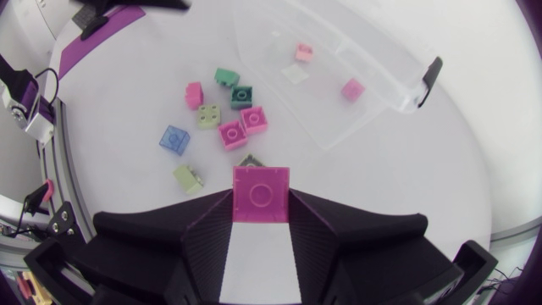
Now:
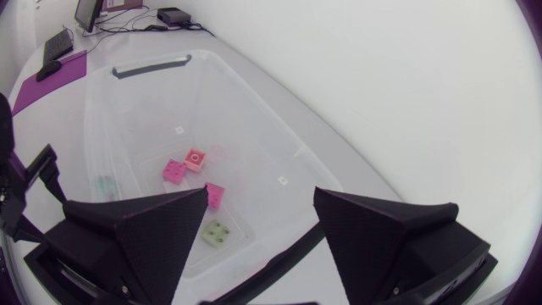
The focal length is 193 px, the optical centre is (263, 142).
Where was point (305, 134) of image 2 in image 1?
[375, 40]
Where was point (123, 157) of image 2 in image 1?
[230, 56]
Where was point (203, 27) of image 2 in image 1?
out of view
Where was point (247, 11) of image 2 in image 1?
out of view
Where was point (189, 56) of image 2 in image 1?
out of view
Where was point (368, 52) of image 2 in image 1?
out of view
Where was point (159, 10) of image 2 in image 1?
out of view
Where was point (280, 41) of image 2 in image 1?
out of view
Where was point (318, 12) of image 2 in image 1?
out of view
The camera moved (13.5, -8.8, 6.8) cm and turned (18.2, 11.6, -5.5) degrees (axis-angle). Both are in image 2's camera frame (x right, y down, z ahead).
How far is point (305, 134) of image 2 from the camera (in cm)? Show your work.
Same point in image 1: (375, 40)
Lens distortion: too large to triangulate
Depth by eye ≈ 48.3 cm
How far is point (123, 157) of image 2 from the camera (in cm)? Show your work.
Same point in image 1: (230, 56)
Lens distortion: too large to triangulate
Depth by eye ≈ 28.4 cm
